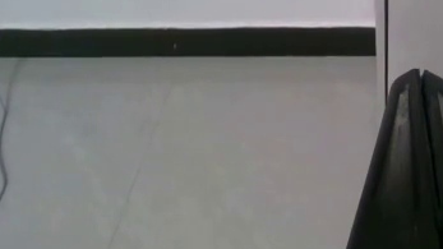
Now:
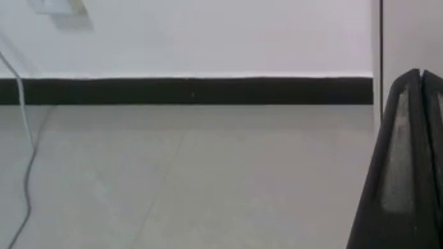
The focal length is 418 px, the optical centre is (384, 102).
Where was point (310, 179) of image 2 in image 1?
[308, 144]
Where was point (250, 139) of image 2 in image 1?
[241, 98]
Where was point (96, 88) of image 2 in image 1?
[65, 40]
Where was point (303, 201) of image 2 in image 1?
[300, 169]
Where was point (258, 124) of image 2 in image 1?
[249, 80]
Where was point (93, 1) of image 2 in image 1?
out of view
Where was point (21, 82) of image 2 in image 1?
out of view
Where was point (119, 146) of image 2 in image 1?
[97, 106]
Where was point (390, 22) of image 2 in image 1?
out of view
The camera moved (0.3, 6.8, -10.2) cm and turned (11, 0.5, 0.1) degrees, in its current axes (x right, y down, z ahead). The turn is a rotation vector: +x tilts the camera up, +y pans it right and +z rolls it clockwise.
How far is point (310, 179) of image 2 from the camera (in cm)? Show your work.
In image 1: (308, 144)
Lens distortion: small
With the camera's turn undone = (308, 144) rotated by (-11, -0.5, -0.1) degrees = (301, 228)
Disparity in y = 228 − 179 = 49 px
Pixels from centre = 228 − 102 = 126 px
Depth = (focal length × move down − pixels from centre × move ahead) / disparity = (418 × 6.8 − 126 × (-10.2)) / 49 = (2842.4 − (-1285.2)) / 49 = 4127.6 / 49 = 84.2 cm
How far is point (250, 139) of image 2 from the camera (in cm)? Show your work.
In image 1: (241, 98)
Lens distortion: small
With the camera's turn undone = (241, 98) rotated by (-11, -0.5, -0.1) degrees = (235, 179)
Disparity in y = 179 − 139 = 40 px
Pixels from centre = 179 − 102 = 77 px
Depth = (focal length × move down − pixels from centre × move ahead) / disparity = (418 × 6.8 − 77 × (-10.2)) / 40 = (2842.4 − (-785.4)) / 40 = 3627.8 / 40 = 90.7 cm
